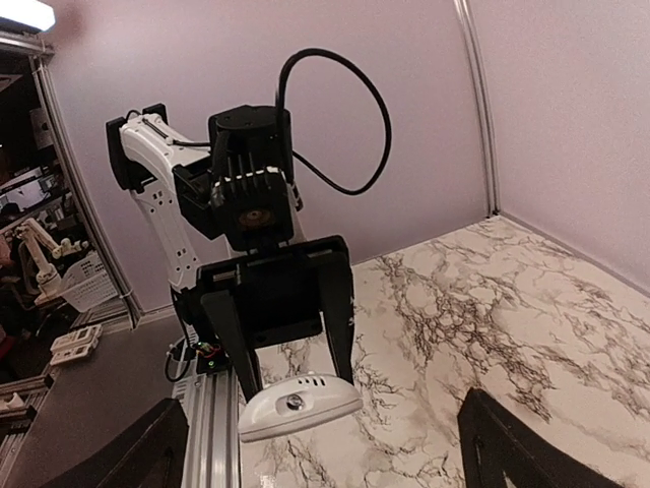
1. Check: the surface at x=160, y=150 nearer than 20 centimetres to camera?
Nope.
2. camera to the surface at x=454, y=320 distance pls
Reply in plain English.
The depth of the surface at x=454, y=320 is 54.8 centimetres.
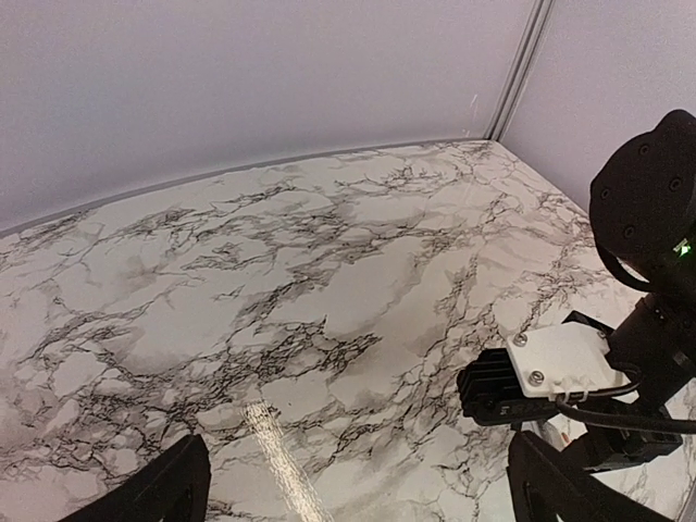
3. Check: the surface at x=173, y=468 nearer than 10 centimetres to camera?
Yep.
4. camera to the surface at x=239, y=288 distance pls
Reply in plain English.
The depth of the surface at x=239, y=288 is 36.1 centimetres.
